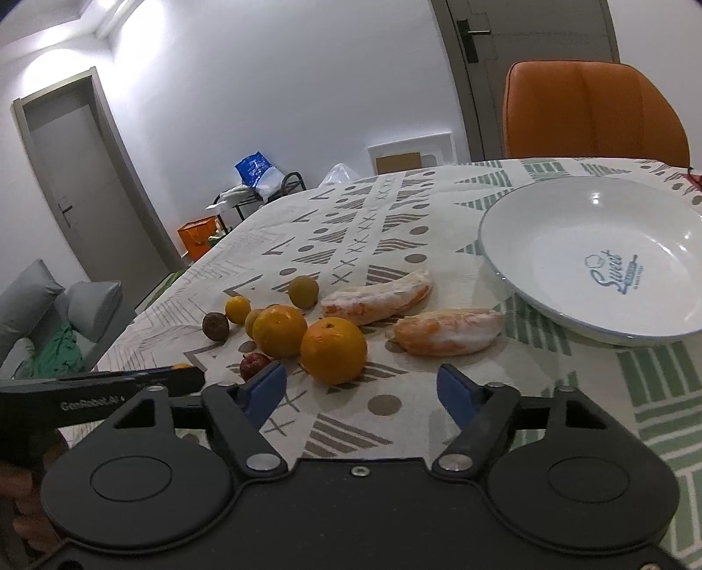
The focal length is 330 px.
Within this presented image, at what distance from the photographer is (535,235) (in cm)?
24.1

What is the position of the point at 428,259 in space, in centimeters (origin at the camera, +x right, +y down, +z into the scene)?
(5.8, -2.6, 27.5)

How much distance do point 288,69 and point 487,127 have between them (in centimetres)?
112.1

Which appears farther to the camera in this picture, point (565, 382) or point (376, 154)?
point (376, 154)

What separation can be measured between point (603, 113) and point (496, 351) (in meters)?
0.71

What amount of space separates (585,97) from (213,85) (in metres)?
2.05

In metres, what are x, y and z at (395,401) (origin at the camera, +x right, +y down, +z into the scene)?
(0.019, 0.063, 0.176)

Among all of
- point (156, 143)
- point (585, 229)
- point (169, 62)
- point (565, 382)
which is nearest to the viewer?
point (565, 382)

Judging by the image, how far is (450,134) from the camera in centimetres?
148.3

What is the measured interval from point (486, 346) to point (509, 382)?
0.097ft

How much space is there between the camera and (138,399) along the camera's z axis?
74 mm

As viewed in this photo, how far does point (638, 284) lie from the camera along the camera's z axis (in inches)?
6.77

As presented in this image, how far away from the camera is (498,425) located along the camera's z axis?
69 millimetres

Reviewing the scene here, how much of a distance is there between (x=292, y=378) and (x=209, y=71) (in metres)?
2.20

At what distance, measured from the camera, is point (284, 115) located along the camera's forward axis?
169.2 centimetres

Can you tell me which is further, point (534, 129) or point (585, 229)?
point (534, 129)

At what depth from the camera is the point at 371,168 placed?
5.690ft

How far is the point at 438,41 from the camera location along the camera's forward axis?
1208mm

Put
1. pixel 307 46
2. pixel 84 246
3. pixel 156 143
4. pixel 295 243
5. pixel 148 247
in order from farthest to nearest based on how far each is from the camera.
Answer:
pixel 148 247 > pixel 156 143 > pixel 84 246 > pixel 307 46 > pixel 295 243

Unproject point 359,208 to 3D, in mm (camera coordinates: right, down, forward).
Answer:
(-3, -105, 420)

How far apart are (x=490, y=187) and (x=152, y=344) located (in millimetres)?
428

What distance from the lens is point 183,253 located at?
260.6 centimetres

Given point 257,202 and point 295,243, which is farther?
point 257,202
